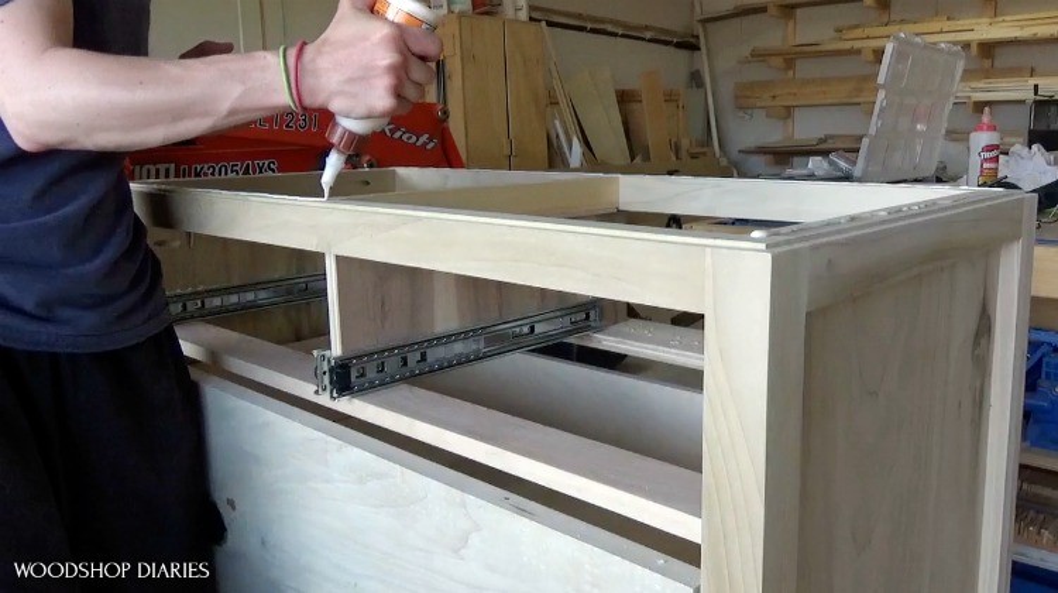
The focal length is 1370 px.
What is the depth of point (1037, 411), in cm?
321.9
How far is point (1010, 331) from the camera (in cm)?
242.8
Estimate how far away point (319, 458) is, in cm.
249.4
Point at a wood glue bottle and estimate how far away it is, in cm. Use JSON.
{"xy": [983, 153], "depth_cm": 365.3}
